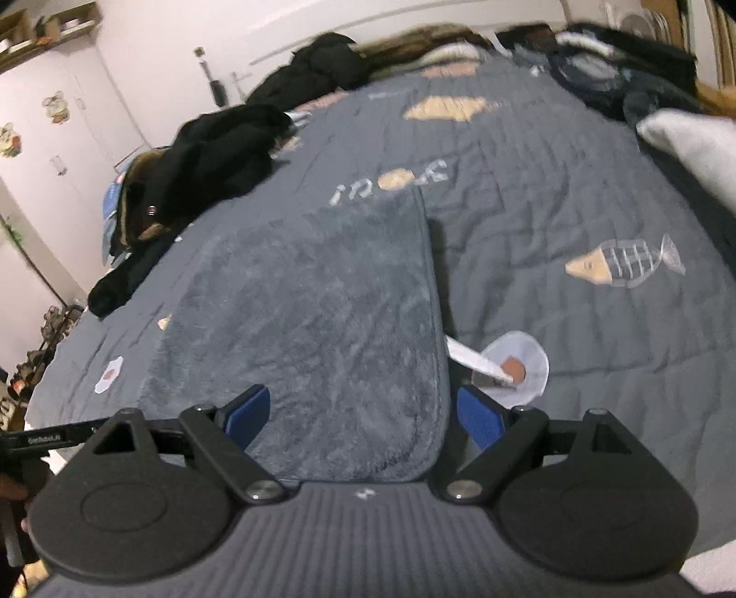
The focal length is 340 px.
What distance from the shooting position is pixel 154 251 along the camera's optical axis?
0.64m

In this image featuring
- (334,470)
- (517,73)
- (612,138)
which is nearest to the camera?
(334,470)

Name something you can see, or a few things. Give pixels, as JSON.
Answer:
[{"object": "white wardrobe", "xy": [46, 137]}]

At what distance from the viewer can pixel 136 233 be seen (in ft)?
2.20

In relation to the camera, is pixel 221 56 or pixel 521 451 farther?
pixel 221 56

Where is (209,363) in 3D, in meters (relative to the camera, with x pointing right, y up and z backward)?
(-0.143, -0.052, -0.291)

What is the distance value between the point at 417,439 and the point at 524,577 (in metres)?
0.18

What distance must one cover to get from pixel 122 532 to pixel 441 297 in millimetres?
307

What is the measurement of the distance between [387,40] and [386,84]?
0.30 metres

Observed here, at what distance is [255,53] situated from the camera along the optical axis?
4.730 ft

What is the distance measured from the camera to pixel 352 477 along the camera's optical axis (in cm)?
19.4

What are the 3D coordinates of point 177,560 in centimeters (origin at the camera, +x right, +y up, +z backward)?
(-2.7, -3.7, -3.4)

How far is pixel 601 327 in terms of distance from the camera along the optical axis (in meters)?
0.23

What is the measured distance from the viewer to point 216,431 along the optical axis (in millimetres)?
77

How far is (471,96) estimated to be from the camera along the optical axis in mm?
754

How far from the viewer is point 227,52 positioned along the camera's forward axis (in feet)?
4.80

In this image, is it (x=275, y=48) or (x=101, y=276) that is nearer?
(x=275, y=48)

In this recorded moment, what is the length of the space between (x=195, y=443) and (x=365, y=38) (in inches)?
72.58
